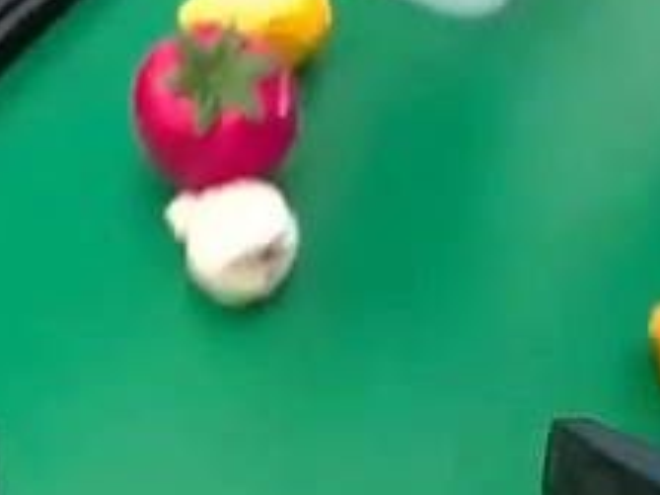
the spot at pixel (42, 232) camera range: 399 mm
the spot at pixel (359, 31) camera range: 500 mm
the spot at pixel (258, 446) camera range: 354 mm
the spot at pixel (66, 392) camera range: 354 mm
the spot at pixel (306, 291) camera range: 399 mm
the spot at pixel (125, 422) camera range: 351 mm
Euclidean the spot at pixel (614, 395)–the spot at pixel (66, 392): 211 mm
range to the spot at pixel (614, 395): 389 mm
